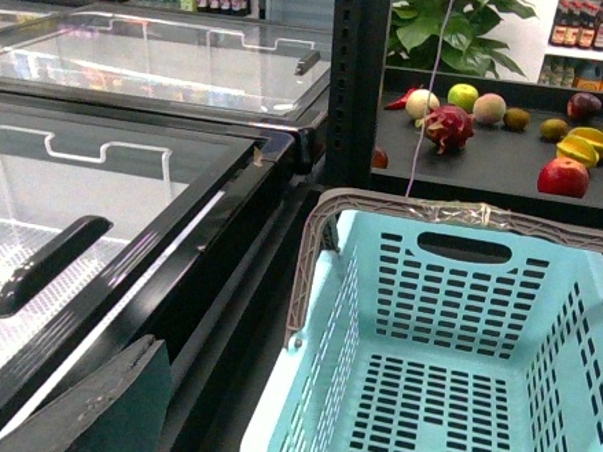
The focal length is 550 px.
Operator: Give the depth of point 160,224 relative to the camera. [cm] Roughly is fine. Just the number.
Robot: 67
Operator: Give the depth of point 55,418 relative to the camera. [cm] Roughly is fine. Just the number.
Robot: 7
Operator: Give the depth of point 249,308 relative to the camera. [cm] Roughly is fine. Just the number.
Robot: 69
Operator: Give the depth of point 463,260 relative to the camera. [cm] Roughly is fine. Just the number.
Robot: 64
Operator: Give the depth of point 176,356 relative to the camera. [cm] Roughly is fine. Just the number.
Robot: 58
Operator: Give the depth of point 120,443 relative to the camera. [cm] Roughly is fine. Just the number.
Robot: 8
